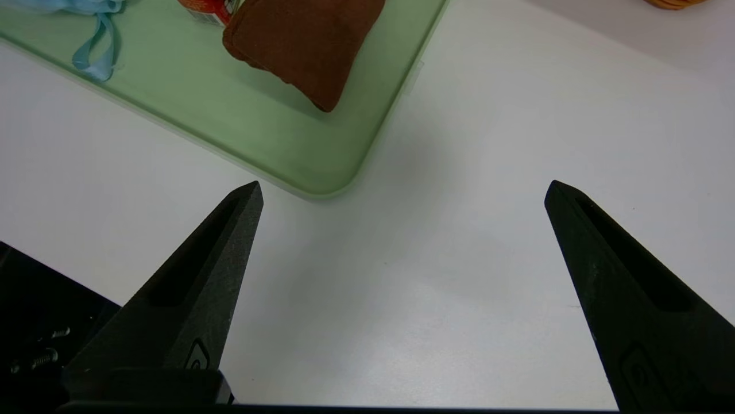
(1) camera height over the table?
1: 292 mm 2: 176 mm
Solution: 1
